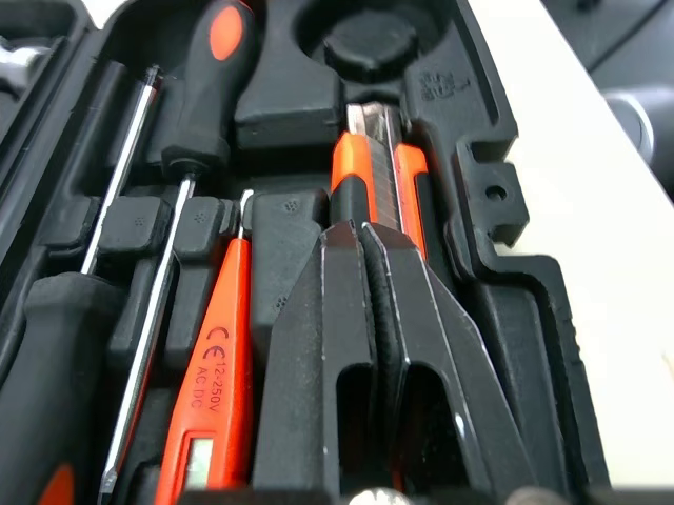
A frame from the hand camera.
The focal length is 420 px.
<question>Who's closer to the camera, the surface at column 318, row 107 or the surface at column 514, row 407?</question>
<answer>surface at column 514, row 407</answer>
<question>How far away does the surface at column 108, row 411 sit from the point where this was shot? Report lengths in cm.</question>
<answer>10.3</answer>
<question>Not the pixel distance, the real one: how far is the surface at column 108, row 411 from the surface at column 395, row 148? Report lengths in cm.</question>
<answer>10.4</answer>
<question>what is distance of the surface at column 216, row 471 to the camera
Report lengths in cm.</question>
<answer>8.2</answer>
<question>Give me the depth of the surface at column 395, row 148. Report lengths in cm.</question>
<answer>12.2</answer>
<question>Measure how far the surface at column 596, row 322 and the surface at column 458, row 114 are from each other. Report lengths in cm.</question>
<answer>7.7</answer>
